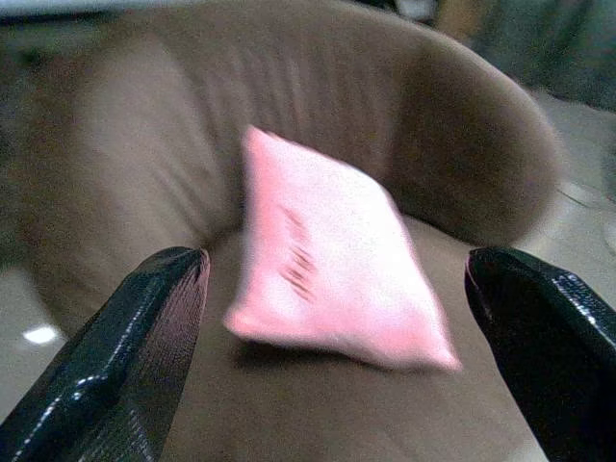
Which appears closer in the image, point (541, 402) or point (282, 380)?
point (541, 402)

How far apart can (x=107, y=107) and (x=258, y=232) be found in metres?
0.235

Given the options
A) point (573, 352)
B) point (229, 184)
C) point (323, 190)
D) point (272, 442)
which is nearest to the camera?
point (573, 352)

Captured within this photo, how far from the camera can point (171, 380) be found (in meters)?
0.079

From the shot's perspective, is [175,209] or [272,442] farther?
[175,209]

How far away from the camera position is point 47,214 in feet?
1.318

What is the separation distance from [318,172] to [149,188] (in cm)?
23.2

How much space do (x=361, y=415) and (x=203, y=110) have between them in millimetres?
477

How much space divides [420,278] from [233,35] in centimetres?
46.9

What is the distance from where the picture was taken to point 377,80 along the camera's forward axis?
0.714 m

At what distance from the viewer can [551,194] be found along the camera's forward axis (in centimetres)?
67.8

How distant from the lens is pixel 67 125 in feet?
1.428

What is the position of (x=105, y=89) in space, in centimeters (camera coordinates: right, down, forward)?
(-24.4, -16.9, 47.7)

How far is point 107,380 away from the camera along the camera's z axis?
57mm

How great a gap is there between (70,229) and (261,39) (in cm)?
42.4

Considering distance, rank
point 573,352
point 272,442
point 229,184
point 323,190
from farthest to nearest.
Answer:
point 229,184, point 323,190, point 272,442, point 573,352

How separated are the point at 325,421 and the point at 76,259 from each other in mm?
326

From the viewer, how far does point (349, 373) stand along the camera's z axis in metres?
0.484

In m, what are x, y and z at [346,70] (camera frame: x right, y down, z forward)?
(0.072, -0.282, 0.698)

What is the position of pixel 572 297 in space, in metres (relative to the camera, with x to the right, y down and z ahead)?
(0.048, 0.012, 0.070)

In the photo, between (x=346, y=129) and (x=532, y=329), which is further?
(x=346, y=129)

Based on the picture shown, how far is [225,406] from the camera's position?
45.7 centimetres

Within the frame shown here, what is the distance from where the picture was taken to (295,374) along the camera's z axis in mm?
482
